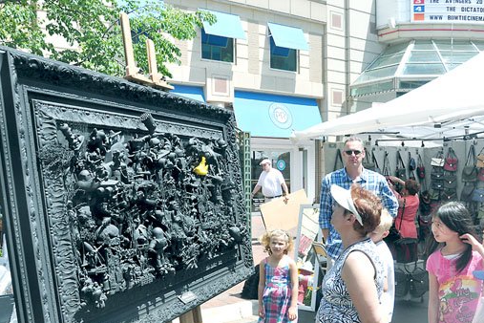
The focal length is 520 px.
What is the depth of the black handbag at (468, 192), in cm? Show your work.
Endpoints: (471, 182), (465, 202)
Real size ≈ 34.3 cm
Size in pixels = √((471 - 465)² + (202 - 182)²) = 21 px
Distance = focal length × real size / size in pixels = 520 × 34.3 / 21 = 849.3 cm
